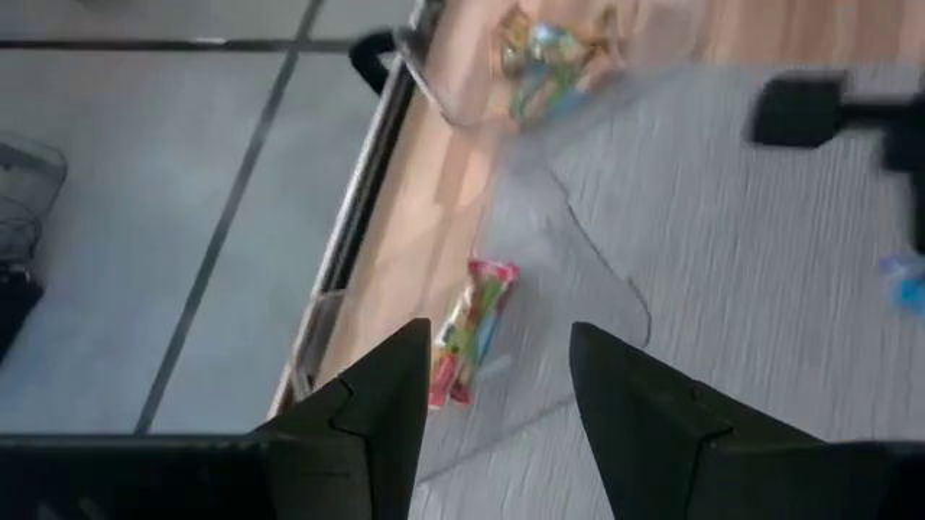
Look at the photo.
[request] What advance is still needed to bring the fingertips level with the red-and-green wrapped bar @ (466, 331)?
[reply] 25.6 centimeters
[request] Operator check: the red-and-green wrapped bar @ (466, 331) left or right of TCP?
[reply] Left
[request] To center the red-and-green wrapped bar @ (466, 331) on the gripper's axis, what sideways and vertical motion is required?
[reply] Left by 1.1 centimeters, down by 13.3 centimeters
